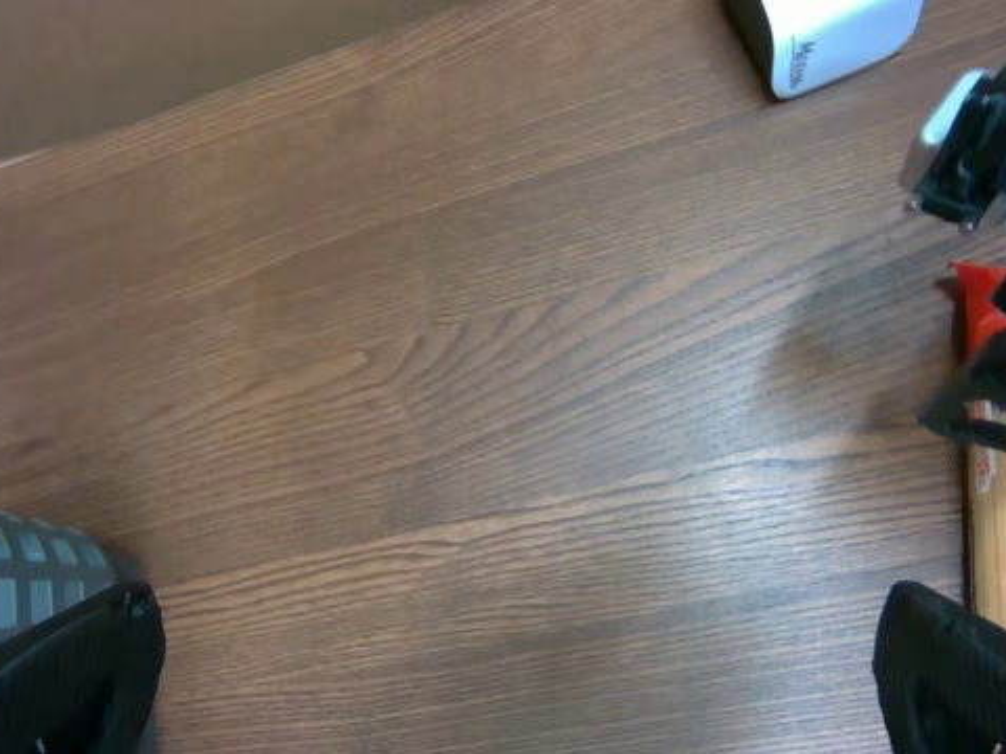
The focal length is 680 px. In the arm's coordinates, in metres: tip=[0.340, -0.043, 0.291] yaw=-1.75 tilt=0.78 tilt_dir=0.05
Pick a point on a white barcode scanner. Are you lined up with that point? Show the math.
White barcode scanner: pixel (814, 40)
Going straight down, the gripper lands at: (621, 598)
Offset right in the picture: about 0.125 m
Offset up in the picture: about 0.308 m
Picture right, in the arm's axes = (cos(yaw), sin(yaw)) = (cos(-1.75), sin(-1.75)) = (-0.178, -0.984)
Picture up, in the arm's axes = (-sin(yaw), cos(yaw)) = (0.984, -0.178)
Move = offset right * picture right + offset up * picture up = 0.125 * (-0.178, -0.984) + 0.308 * (0.984, -0.178) = (0.281, -0.178) m
Target = tip + move = (0.340, -0.043) + (0.281, -0.178) = (0.621, -0.221) m
Length of the move = sqrt(0.281^2 + (-0.178)^2) = 0.333 m
Lined up (within 0.02 m)? 0.333 >= 0.02, so no
